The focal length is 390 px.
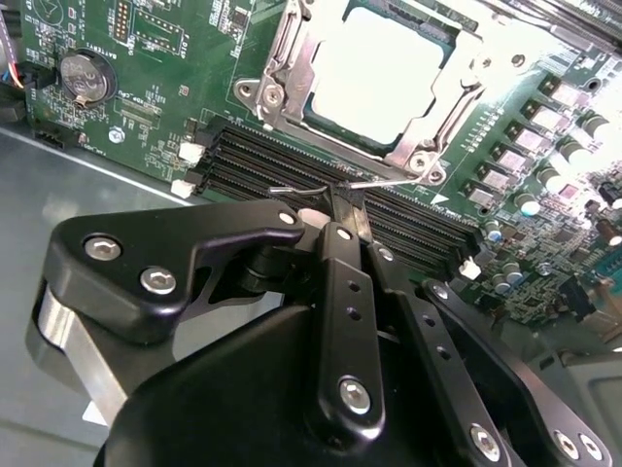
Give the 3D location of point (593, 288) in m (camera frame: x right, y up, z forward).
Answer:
(0.148, -0.030, 0.199)

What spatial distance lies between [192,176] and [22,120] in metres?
0.09

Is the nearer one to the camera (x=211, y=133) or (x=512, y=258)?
(x=211, y=133)

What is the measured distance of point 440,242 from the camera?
19.7 centimetres

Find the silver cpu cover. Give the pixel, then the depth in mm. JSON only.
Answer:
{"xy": [435, 123], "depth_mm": 159}

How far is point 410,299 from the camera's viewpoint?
104 mm

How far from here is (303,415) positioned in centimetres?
6.5

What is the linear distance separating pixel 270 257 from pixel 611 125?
0.14m

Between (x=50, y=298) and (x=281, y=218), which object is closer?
(x=50, y=298)

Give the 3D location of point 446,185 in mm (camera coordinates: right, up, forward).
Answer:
(65, 21, 181)

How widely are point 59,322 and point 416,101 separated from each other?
139mm

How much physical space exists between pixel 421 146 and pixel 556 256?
0.326ft

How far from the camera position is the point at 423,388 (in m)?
0.08

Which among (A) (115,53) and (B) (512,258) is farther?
(B) (512,258)

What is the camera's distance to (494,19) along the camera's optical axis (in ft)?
0.45

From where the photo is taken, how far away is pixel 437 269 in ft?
0.68

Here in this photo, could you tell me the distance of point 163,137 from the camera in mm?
184

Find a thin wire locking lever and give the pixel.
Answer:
[291, 191]

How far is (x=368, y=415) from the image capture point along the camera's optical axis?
0.06m
